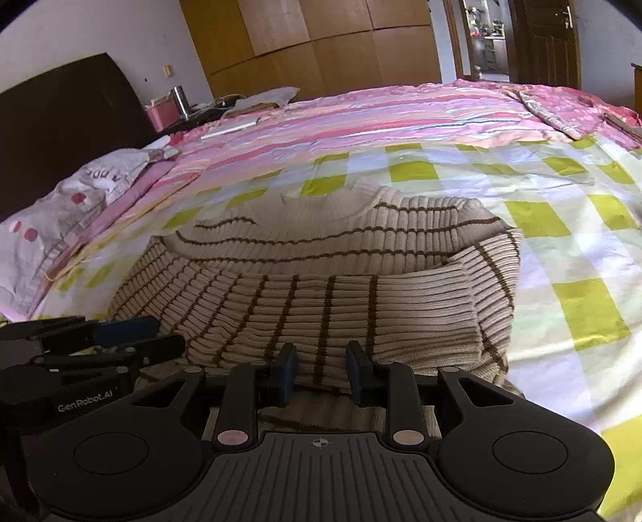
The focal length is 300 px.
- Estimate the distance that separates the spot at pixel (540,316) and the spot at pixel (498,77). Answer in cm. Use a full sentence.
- The segment joining the spot at pixel (540,316) and the spot at pixel (498,77) has a length of 487.6 centimeters.
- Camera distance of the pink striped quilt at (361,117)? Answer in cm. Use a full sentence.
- Relative to the camera, the pink striped quilt at (361,117) sits at a depth of 62.8 centimeters.
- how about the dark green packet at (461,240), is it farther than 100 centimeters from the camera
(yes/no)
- I don't see a dark green packet.
